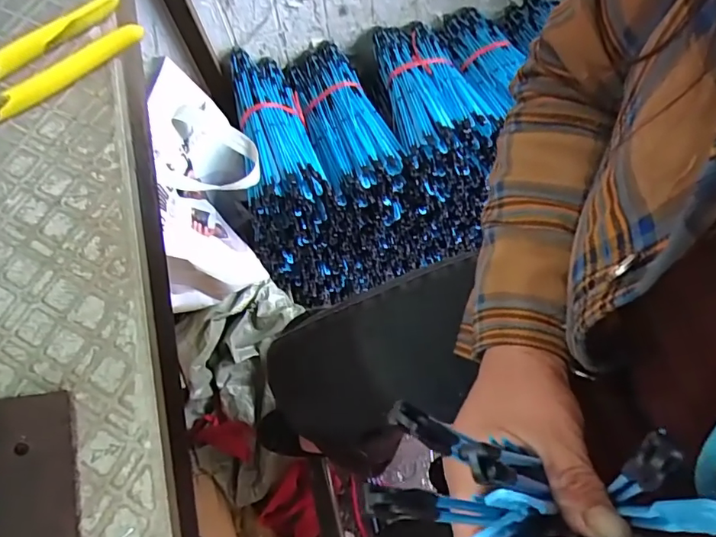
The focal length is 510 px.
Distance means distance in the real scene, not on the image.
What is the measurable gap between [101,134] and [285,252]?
0.541 meters

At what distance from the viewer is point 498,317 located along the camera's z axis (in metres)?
0.281

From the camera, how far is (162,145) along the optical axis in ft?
2.150

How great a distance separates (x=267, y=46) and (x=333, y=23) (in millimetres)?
116

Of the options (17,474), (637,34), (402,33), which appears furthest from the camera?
(402,33)

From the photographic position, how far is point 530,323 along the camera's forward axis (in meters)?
0.270

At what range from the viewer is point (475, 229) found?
0.944m

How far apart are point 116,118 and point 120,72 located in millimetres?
43

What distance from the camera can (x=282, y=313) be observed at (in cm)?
85.1

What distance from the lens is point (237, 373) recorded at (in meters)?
0.892

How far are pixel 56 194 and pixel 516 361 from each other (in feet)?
0.895

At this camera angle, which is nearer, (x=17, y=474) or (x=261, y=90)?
(x=17, y=474)

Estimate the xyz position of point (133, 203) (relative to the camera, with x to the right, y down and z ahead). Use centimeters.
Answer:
(-12.6, -3.7, 28.5)

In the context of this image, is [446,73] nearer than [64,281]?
No

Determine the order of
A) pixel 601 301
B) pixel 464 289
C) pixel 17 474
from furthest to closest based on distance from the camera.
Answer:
pixel 464 289, pixel 17 474, pixel 601 301

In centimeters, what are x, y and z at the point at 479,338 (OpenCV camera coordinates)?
(7.1, 4.1, 29.5)

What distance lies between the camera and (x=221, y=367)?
88.1 centimetres

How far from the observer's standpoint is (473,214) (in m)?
0.881

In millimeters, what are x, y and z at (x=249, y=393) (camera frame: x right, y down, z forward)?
(-193, 222, 898)

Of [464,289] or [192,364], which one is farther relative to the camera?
[192,364]

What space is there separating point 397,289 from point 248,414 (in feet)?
1.822

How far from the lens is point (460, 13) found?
33.53 inches

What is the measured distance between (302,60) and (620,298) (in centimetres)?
79.9
